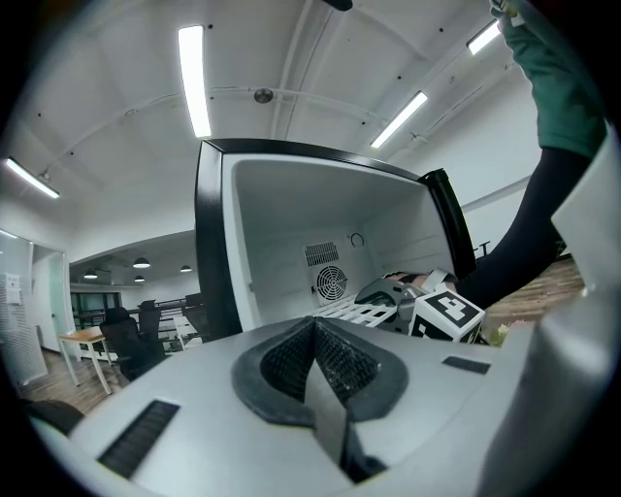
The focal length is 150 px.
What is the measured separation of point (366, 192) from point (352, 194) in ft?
0.086

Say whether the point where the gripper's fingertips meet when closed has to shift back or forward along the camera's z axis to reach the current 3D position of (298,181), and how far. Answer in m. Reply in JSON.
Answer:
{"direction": "forward", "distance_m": 0.051}

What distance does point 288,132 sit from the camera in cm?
202.6

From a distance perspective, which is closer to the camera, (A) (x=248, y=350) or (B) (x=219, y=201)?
(A) (x=248, y=350)

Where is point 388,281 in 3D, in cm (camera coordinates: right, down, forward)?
(11.7, 5.0, 20.3)

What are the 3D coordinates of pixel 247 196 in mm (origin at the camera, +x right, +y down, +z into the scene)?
(-74, -61, 158)

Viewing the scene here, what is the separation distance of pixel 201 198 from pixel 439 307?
0.753ft

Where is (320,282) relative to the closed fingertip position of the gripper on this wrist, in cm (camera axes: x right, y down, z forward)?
(1.4, 2.6, 21.8)

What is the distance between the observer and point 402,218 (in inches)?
12.50

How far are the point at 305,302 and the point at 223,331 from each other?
0.244m

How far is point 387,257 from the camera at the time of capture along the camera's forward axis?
37.7 centimetres

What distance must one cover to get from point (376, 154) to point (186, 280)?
524.9 centimetres

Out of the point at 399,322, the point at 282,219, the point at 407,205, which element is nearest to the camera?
the point at 399,322

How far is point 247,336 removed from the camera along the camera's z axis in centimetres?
7.5

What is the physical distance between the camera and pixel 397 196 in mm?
273

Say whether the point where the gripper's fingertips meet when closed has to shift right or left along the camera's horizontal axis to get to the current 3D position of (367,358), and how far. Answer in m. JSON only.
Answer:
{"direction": "right", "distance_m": 0.019}

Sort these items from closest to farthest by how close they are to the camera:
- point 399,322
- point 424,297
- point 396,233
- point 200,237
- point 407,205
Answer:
1. point 200,237
2. point 424,297
3. point 399,322
4. point 407,205
5. point 396,233

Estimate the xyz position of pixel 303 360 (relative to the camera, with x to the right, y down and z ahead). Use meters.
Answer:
(-0.005, 0.077, 0.086)

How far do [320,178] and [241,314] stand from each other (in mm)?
162

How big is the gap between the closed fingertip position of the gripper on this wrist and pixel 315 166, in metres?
0.147

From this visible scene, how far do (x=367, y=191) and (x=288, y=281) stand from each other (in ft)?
0.765

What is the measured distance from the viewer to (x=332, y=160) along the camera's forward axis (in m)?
0.154

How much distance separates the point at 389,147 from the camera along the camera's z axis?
2550 mm

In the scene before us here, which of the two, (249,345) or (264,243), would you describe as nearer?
(249,345)

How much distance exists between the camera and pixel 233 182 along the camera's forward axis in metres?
0.105

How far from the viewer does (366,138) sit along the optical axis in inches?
92.60
